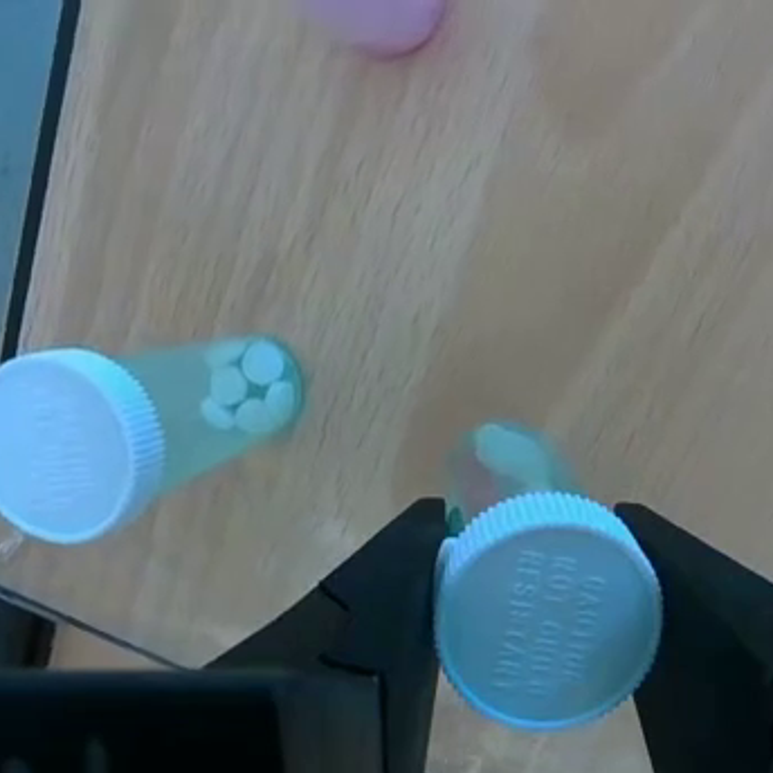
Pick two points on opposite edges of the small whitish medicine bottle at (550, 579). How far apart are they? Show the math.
Real size ≈ 2.5 cm
Edges: (438, 570), (657, 588)
Size in pixels = √((657 − 438)² + (588 − 570)²) = 220 px
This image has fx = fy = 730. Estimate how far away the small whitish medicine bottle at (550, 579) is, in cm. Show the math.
Depth = focal length × real size / size in pixels = 730 × 2.5 / 220 = 8.3 cm
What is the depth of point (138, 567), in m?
0.170
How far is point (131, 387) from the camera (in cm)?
9.8
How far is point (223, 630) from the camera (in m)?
0.169
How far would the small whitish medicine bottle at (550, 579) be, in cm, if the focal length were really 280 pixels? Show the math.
Depth = focal length × real size / size in pixels = 280 × 2.5 / 220 = 3.2 cm
